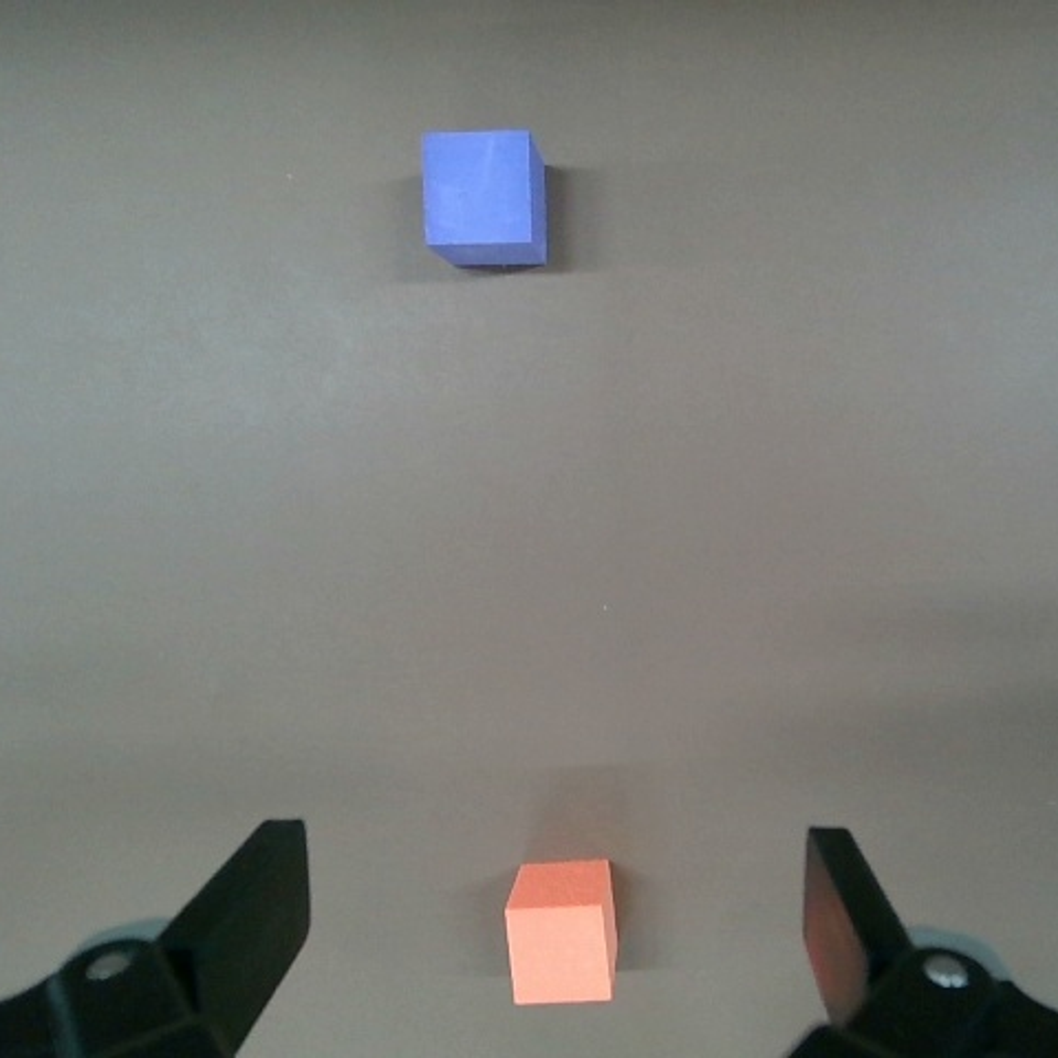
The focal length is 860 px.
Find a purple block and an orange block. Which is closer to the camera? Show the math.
Purple block: at (483, 199), depth ≈ 46.6 cm
Orange block: at (563, 929), depth ≈ 51.6 cm
Compare the depths: 46.6 < 51.6
Answer: purple block
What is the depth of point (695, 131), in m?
0.514
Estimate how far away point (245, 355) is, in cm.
54.3
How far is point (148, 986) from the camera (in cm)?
10.3
